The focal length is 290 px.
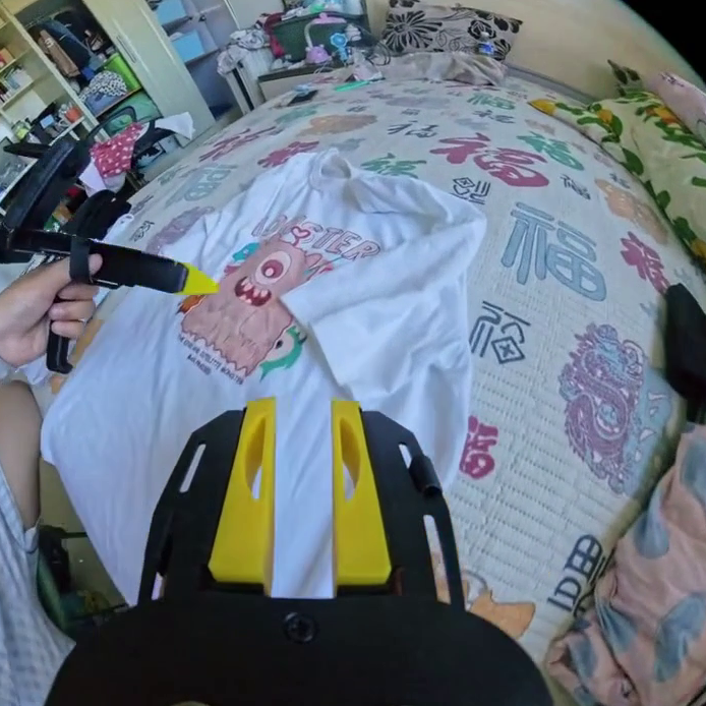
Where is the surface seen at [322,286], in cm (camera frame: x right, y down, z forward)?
(-3.0, -7.1, 30.2)

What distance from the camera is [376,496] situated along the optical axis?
72 mm

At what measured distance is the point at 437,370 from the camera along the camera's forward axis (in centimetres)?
24.2

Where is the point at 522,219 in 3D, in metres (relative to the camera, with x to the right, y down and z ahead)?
(0.225, -0.182, 0.333)

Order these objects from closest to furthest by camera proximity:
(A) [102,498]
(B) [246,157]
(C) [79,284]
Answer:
(C) [79,284] < (A) [102,498] < (B) [246,157]

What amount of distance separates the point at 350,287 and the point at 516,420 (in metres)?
0.199

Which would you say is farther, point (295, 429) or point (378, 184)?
point (378, 184)

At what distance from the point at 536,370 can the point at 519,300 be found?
3.03 inches

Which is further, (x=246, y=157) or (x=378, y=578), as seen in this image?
(x=246, y=157)

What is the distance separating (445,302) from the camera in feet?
0.900

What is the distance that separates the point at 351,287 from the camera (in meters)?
0.297

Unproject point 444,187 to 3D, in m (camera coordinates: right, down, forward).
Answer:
(0.134, -0.237, 0.376)

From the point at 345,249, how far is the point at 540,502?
0.313 m

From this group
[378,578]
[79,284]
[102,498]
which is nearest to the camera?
[378,578]

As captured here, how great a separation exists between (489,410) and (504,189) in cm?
34.0

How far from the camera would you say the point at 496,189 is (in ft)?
1.203

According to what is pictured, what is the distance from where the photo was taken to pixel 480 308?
272 mm

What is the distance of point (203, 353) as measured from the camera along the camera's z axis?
0.285 meters

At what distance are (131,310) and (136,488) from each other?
268 mm

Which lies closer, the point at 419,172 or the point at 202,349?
the point at 202,349

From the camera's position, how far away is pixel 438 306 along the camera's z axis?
27.3 cm

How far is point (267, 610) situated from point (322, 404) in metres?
0.203

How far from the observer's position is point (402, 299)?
280 millimetres
